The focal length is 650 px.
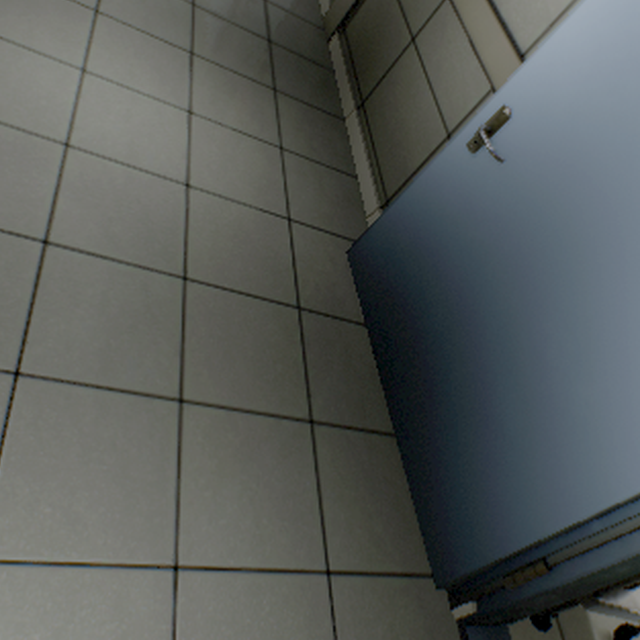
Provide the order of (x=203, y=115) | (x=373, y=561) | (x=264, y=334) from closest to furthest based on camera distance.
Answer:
(x=373, y=561) < (x=264, y=334) < (x=203, y=115)

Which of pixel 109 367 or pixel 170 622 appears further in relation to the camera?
pixel 109 367

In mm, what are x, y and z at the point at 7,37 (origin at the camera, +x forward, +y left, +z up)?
(2640, 1309, 1192)

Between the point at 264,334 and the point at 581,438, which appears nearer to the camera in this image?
the point at 581,438

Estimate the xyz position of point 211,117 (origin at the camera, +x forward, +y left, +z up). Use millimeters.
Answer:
(3104, 528, 1003)

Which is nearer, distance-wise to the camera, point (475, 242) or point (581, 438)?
point (581, 438)

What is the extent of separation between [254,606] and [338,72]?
10.3ft

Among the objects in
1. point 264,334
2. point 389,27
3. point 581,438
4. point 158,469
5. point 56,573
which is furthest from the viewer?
point 389,27

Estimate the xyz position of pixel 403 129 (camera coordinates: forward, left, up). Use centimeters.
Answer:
(327, -44, 100)

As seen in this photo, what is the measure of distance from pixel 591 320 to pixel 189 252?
149cm

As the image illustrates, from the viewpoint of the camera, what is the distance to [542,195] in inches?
83.8

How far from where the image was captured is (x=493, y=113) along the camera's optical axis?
2.36 meters

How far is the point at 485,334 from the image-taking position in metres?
2.28

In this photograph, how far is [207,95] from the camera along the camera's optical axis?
319 centimetres

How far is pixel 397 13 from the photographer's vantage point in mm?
3578

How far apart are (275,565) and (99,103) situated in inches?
76.6

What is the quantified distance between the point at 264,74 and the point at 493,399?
233cm

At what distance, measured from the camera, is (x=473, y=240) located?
2375 millimetres

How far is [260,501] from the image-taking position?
2.19 metres

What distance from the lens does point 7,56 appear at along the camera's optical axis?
2587 mm

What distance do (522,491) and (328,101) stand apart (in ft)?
8.52

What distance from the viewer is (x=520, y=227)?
2194 millimetres

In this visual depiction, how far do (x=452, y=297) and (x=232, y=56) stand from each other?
2.02 m
